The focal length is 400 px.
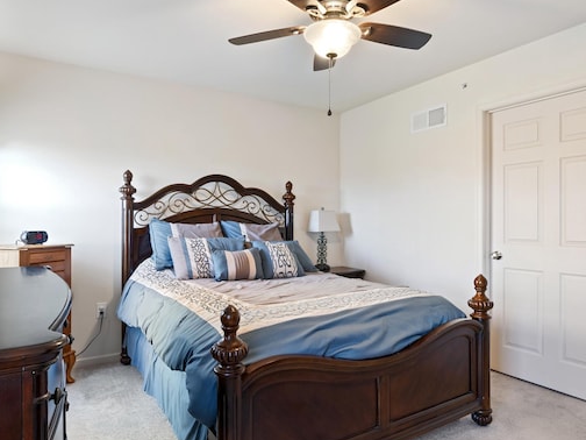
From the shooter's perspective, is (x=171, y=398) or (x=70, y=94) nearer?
(x=171, y=398)

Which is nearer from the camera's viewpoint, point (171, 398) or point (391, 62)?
point (171, 398)

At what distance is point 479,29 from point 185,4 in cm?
195

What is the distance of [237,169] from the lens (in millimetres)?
4188

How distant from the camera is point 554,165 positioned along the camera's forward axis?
115 inches

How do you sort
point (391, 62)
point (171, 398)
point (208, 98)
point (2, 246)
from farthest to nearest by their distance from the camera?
point (208, 98) > point (391, 62) > point (2, 246) > point (171, 398)

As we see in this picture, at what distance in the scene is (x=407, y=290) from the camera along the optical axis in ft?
8.55

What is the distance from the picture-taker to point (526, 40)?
2941 millimetres

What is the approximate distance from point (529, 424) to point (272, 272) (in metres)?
1.95

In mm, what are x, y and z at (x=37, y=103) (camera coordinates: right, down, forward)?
(-2052, -938, 3286)

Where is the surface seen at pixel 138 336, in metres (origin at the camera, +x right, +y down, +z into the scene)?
(-1.16, 0.88, 3.03)

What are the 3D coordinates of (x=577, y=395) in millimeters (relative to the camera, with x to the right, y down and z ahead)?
(1976, 1217, 2749)

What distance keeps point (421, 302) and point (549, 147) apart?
1653 mm

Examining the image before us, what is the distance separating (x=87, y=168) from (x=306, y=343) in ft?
8.77

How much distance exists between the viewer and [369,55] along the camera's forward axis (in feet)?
10.4

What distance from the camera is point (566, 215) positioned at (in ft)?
9.36

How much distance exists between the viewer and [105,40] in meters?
2.97

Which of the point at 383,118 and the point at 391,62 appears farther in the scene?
the point at 383,118

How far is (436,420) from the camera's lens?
2.12m

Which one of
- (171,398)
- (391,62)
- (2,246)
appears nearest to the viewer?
(171,398)

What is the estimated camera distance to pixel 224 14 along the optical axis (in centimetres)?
258

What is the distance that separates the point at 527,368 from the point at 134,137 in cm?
379

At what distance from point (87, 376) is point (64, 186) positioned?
1.54 m
